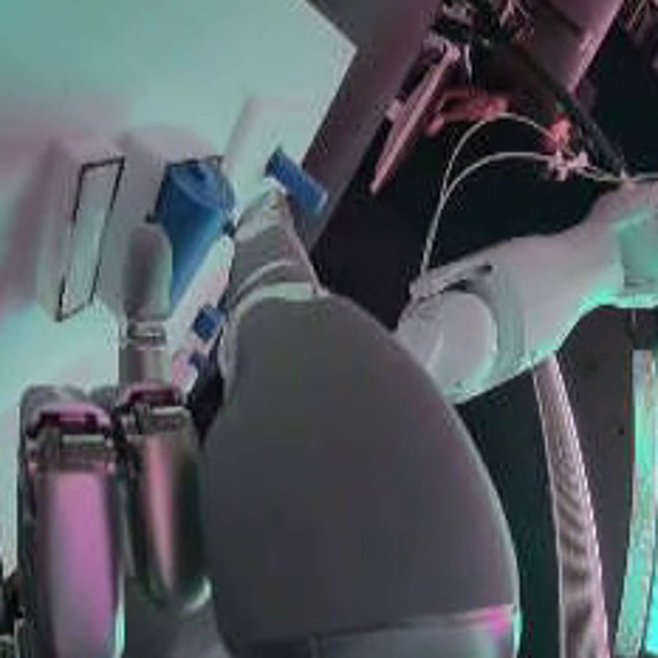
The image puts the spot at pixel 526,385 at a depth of 90.0 inches.
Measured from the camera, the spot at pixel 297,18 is 7.5 inches away.
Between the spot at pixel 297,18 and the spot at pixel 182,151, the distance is 4.3 inches.
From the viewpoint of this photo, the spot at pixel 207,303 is 12.1 inches away.
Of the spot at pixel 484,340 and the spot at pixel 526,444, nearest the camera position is the spot at pixel 484,340.
